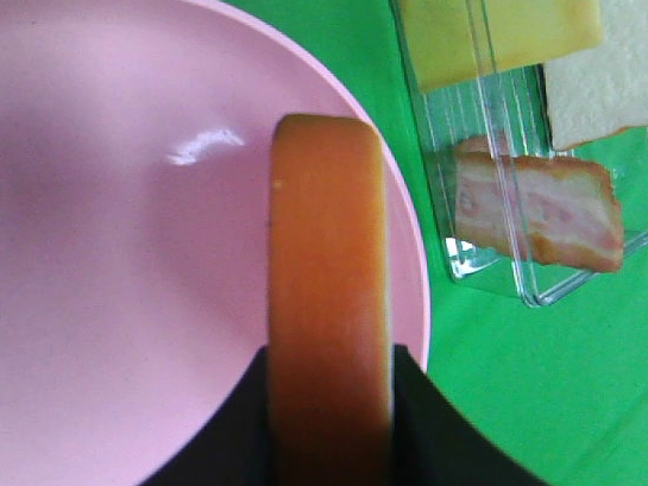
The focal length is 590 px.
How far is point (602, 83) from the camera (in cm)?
30.1
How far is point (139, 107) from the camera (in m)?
0.184
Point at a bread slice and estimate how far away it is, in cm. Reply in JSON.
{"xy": [328, 351], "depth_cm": 8.4}
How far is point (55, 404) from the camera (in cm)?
17.3
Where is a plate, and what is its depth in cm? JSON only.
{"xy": [118, 103], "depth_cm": 18.0}
